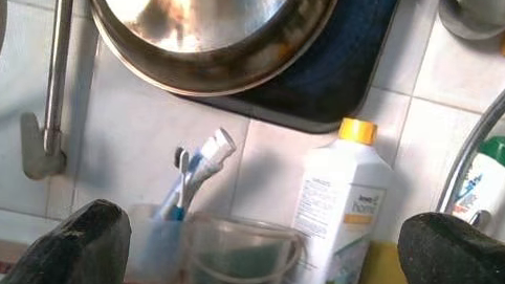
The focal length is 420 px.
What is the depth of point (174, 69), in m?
0.438
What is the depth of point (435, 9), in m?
0.504
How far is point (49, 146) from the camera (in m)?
0.448
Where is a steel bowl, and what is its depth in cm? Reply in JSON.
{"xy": [203, 25], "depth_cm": 40.7}
